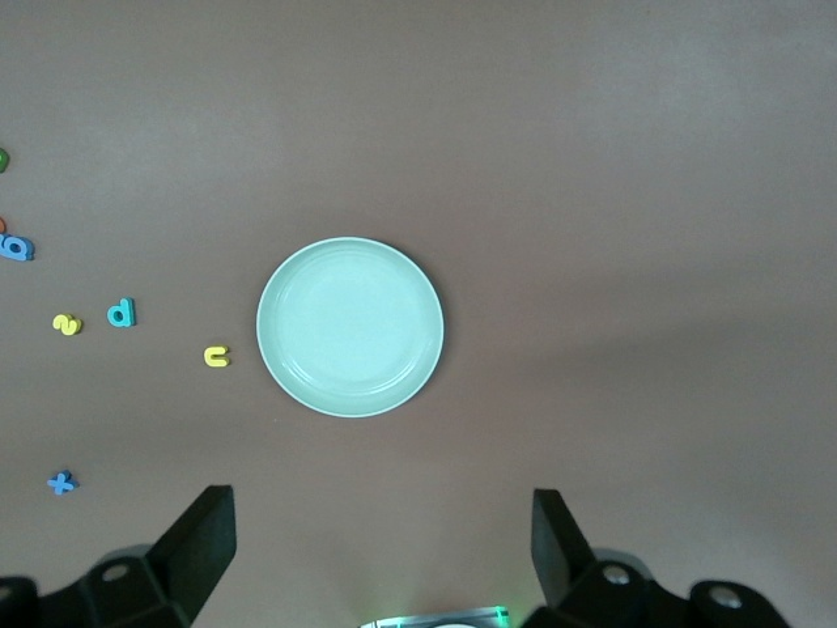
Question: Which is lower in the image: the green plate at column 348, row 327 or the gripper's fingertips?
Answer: The gripper's fingertips

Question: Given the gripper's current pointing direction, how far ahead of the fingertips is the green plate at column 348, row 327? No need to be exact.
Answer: Approximately 40 centimetres

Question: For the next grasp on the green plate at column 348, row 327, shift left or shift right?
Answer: Left

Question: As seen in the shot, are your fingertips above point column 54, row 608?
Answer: Yes

